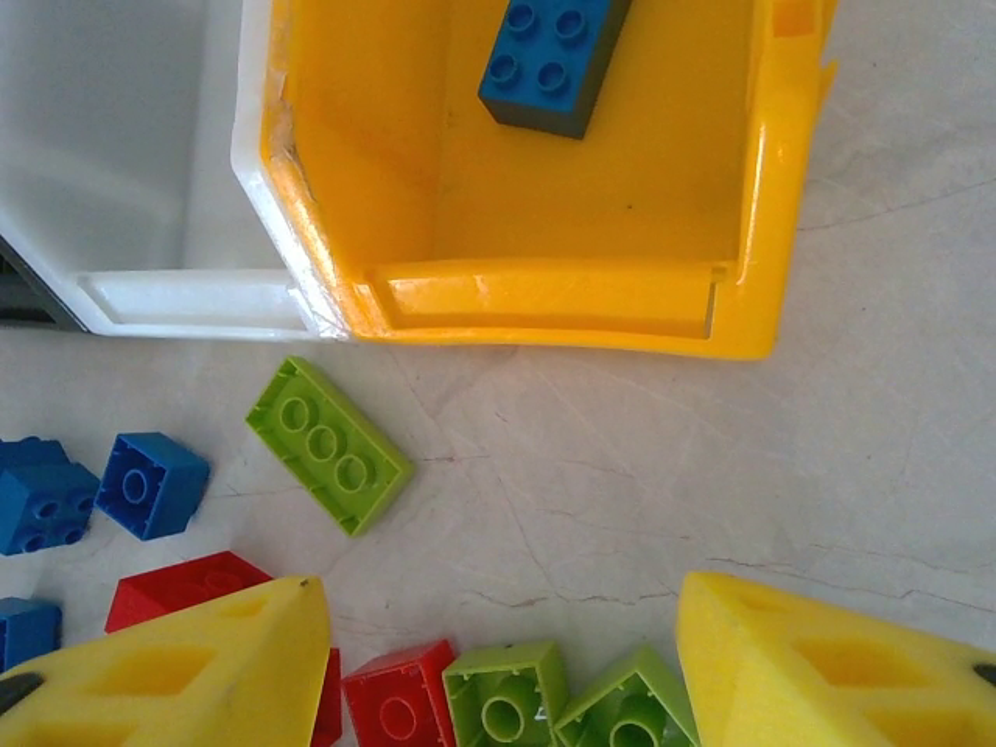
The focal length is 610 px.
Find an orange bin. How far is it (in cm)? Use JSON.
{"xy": [545, 298], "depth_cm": 16.1}
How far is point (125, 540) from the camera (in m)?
0.27
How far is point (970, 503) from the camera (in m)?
0.16
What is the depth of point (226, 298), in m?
0.20
